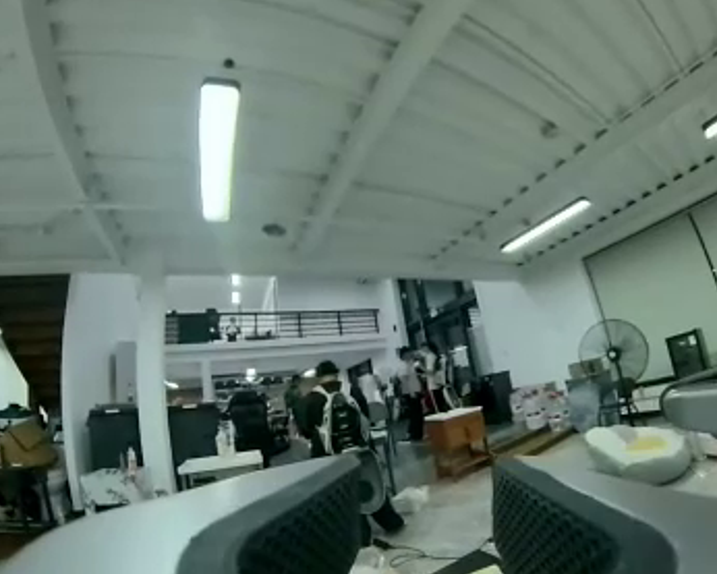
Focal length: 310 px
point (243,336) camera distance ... 7.3 m
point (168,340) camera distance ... 7.1 m
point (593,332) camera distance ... 2.9 m
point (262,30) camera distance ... 1.3 m
